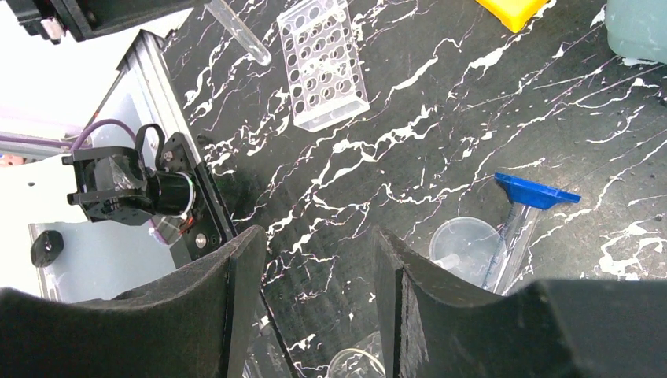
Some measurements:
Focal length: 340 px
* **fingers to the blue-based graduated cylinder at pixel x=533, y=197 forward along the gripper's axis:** 6.7 cm
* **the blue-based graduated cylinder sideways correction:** right by 15.0 cm
